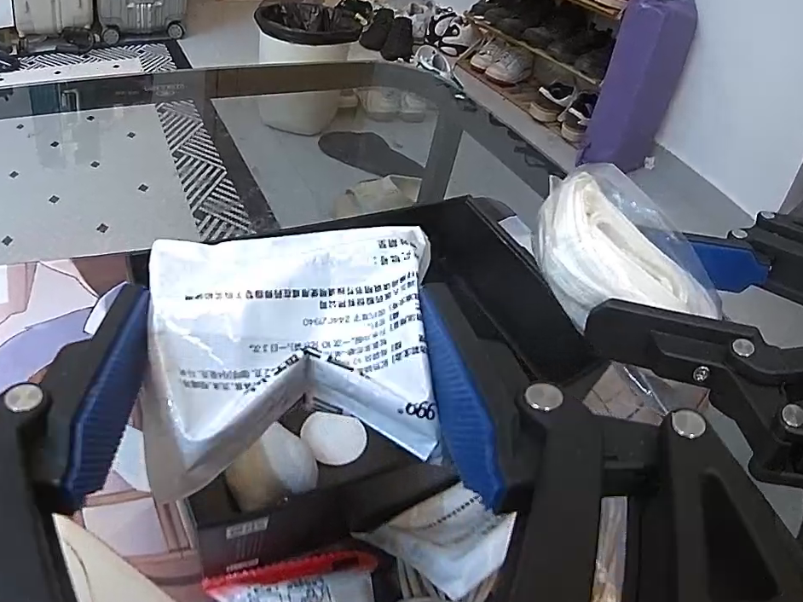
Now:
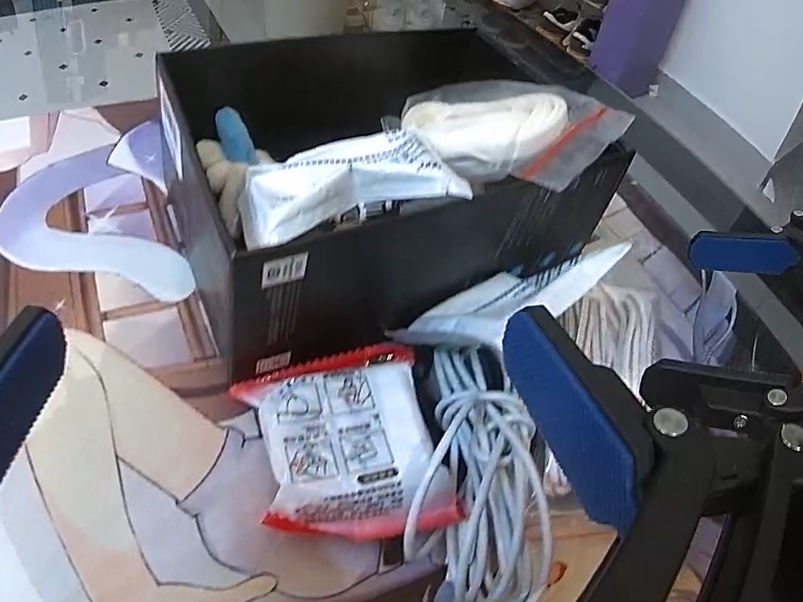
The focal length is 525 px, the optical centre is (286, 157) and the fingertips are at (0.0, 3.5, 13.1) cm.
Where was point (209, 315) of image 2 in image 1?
[184, 513]
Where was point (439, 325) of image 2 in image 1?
[402, 542]
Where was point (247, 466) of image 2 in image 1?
out of view
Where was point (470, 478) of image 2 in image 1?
out of view
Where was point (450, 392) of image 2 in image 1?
[409, 595]
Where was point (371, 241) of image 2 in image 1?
[336, 491]
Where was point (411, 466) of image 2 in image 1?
out of view
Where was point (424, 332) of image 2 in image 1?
[388, 544]
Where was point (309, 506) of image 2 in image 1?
out of view
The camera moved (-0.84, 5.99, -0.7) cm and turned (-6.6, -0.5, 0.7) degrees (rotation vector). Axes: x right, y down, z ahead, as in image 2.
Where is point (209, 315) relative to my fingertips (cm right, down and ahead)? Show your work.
Same point in image 1: (184, 513)
Lens distortion: too large to triangulate
Depth by eye ~ 18.8 cm
Right of the camera ~ -2.9 cm
Down from the camera ~ 5.9 cm
From the fingertips = (right, down, depth) - fingertips = (-2.9, 5.9, 18.8) - (0.0, 3.5, 13.1) = (-2.9, 2.4, 5.7) cm
Between the fingers? no
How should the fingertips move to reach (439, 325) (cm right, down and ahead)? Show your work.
Same point in image 1: (402, 542)
Lens distortion: too large to triangulate
Depth by eye ~ 16.3 cm
Right of the camera ~ 5.1 cm
Down from the camera ~ 5.6 cm
From the fingertips = (right, down, depth) - fingertips = (5.1, 5.6, 16.3) - (0.0, 3.5, 13.1) = (5.1, 2.1, 3.2) cm
Between the fingers? no
